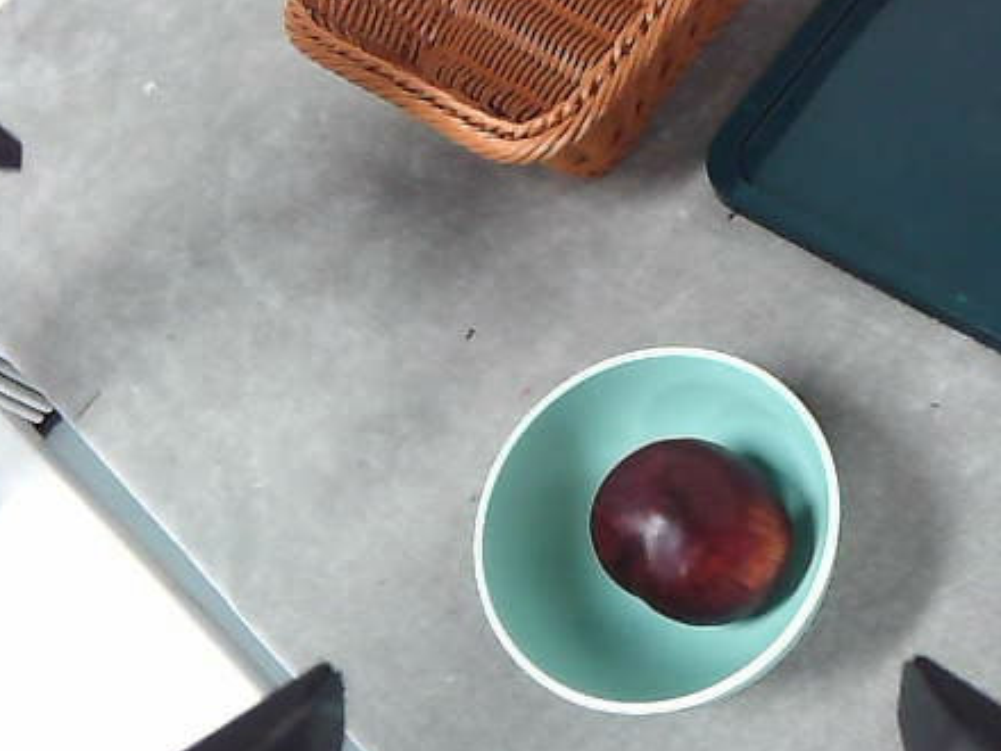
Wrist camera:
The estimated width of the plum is 2.6in.
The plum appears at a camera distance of 12.3in.
